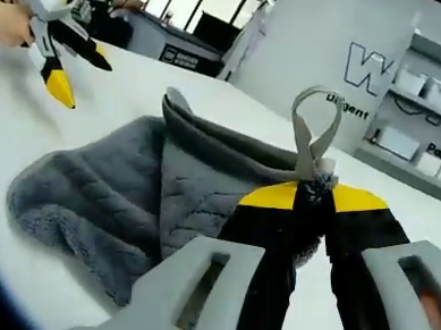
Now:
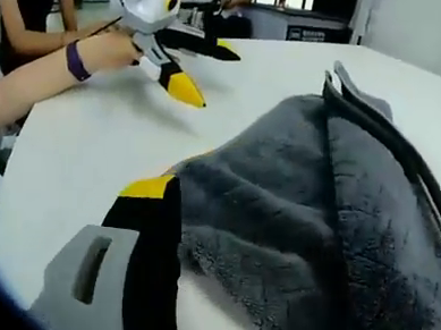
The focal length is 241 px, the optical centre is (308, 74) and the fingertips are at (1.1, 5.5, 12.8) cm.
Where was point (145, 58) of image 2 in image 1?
[35, 45]
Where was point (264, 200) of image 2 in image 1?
[113, 199]
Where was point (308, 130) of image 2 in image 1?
[156, 150]
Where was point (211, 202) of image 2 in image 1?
[73, 192]
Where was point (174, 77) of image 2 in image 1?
[54, 73]
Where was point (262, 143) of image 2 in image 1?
[116, 153]
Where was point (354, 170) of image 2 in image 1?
[184, 189]
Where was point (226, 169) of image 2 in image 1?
[86, 167]
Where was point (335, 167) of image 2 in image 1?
[164, 184]
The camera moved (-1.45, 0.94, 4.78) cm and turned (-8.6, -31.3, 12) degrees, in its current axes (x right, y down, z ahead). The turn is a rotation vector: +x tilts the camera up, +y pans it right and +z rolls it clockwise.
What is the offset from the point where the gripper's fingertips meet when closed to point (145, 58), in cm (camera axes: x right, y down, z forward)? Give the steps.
Same point in image 1: (35, 45)
Lens distortion: too large to triangulate
Depth ≈ 23.5 cm
Right of the camera ≈ -19.1 cm
Down from the camera ≈ -1.9 cm
Offset = (right, down, depth) − fingertips = (-19.1, -1.9, 23.5) − (1.1, 5.5, 12.8) = (-20.2, -7.4, 10.7) cm
Between the fingers? no
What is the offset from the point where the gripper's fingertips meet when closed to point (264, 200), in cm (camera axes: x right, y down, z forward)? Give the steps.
Same point in image 1: (113, 199)
Lens distortion: too large to triangulate
Depth ≈ 15.0 cm
Right of the camera ≈ -3.0 cm
Down from the camera ≈ 8.8 cm
Offset = (right, down, depth) − fingertips = (-3.0, 8.8, 15.0) − (1.1, 5.5, 12.8) = (-4.1, 3.3, 2.2) cm
Between the fingers? no
